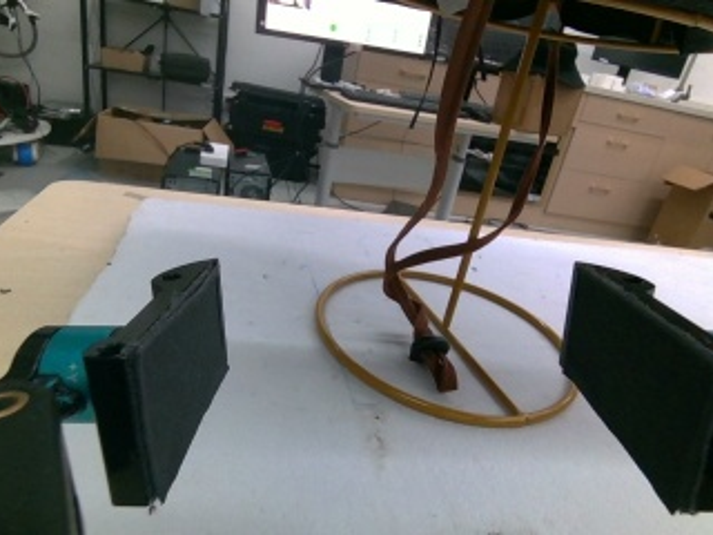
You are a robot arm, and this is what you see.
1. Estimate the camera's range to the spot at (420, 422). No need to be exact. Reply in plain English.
Close to 0.2 m.
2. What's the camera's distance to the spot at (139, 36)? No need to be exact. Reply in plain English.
The depth is 3.0 m.
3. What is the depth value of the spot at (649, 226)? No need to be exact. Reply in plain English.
The camera is 3.2 m from the spot at (649, 226).
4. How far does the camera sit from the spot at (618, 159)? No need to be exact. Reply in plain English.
Close to 3.0 m.
